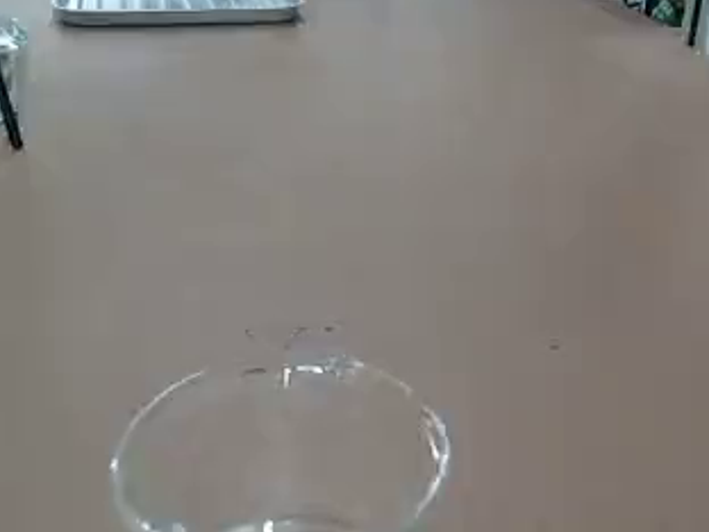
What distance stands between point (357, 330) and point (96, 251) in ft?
0.41

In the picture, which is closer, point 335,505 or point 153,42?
point 335,505

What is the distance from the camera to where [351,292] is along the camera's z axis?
0.35m

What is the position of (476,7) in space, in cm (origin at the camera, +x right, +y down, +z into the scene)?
(11.3, -23.9, 80.8)

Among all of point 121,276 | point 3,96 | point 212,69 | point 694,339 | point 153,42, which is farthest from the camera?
point 153,42

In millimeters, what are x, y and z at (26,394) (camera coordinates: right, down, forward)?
(-104, 41, 290)

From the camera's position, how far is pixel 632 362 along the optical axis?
0.31 metres

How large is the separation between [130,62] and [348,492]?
1.484 feet

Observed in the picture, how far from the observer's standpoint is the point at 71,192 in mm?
429

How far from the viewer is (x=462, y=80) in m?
0.61

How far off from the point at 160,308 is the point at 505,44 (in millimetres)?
456

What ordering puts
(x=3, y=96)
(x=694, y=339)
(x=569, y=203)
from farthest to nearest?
(x=3, y=96) > (x=569, y=203) > (x=694, y=339)

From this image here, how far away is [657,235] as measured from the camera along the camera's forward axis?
0.40m

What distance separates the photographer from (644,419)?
0.28 meters

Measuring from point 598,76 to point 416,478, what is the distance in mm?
450

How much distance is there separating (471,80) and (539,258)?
264mm

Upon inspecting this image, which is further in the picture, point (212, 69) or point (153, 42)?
point (153, 42)

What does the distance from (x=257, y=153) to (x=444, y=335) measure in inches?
7.73

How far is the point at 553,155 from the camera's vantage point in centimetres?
48.3

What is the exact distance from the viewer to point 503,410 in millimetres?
282

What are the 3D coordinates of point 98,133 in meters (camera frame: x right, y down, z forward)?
(-0.140, -0.074, 0.501)

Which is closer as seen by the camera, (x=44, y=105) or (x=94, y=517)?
(x=94, y=517)

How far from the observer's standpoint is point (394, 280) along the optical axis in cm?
35.6
